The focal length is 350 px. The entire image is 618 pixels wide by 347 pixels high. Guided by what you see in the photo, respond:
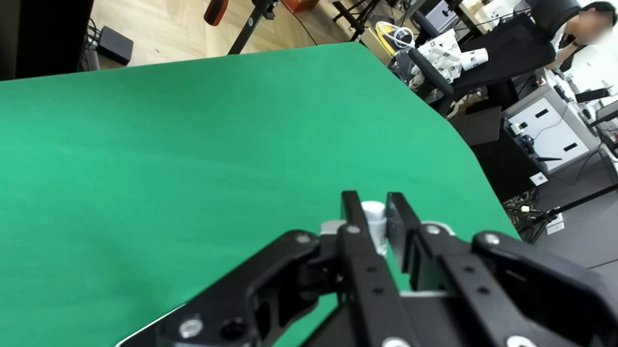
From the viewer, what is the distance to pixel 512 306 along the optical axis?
81mm

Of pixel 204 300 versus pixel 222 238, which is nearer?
pixel 204 300

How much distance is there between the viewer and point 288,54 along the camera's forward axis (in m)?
0.638

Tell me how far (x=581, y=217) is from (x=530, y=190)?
33.8cm

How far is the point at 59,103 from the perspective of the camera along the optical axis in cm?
33.5

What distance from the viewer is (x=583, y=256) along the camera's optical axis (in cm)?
213.5

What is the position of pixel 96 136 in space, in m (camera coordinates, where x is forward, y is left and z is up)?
(0.341, 0.206, 0.038)

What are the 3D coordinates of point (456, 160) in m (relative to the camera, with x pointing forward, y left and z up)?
(0.843, -0.346, 0.034)

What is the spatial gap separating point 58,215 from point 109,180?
0.168 feet

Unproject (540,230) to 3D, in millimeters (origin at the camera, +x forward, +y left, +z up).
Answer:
(2482, -1610, -386)

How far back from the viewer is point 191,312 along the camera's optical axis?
87 millimetres

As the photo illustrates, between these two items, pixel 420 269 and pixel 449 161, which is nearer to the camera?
pixel 420 269

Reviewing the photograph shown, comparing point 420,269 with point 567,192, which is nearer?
point 420,269

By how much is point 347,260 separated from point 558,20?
1.862 meters

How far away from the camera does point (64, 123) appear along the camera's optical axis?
329 millimetres

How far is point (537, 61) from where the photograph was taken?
151.2 cm

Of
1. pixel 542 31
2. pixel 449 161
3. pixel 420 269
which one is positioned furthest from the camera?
pixel 542 31

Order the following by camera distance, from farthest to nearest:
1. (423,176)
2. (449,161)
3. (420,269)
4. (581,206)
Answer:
(581,206) → (449,161) → (423,176) → (420,269)

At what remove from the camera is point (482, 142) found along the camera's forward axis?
7.758ft

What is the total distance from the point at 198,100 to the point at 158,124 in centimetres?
7.2

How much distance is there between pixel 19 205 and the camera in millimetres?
275

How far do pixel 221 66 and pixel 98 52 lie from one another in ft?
3.744

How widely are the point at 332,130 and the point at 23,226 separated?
0.424m
